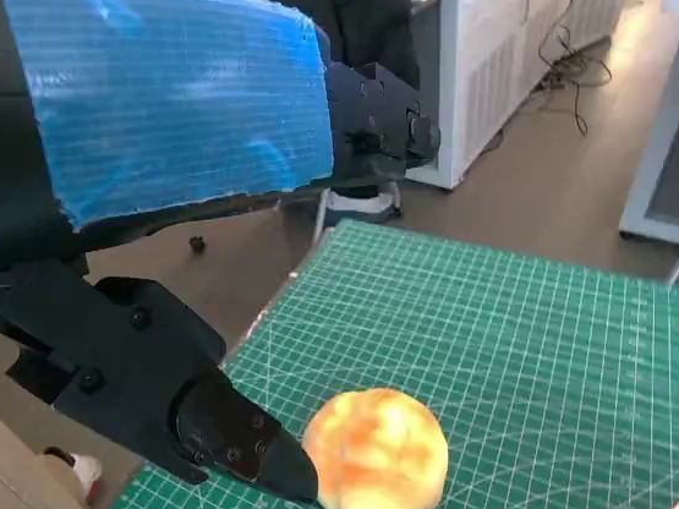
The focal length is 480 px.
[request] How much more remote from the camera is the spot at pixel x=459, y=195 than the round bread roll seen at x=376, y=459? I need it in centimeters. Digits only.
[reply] 146
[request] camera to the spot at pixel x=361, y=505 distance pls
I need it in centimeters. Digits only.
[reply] 23
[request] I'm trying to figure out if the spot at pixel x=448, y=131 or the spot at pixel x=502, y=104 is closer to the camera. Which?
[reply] spot at pixel x=448, y=131
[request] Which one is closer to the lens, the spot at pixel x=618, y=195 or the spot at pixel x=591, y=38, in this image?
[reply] spot at pixel x=618, y=195
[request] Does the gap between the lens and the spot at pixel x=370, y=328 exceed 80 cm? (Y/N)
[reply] N
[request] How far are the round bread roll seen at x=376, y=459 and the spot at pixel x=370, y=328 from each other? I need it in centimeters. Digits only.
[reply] 14
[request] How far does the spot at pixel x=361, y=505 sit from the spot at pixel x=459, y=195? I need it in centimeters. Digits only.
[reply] 155
